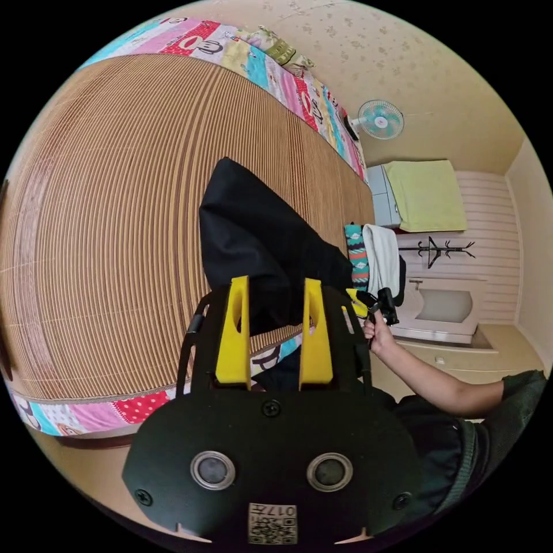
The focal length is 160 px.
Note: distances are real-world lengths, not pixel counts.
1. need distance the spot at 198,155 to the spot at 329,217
0.469 m.
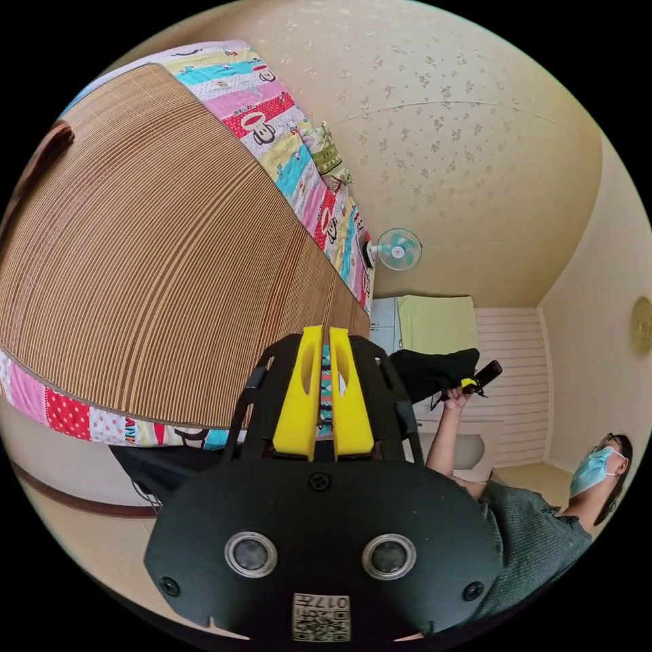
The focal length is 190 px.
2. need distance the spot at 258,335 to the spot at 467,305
2.402 m.
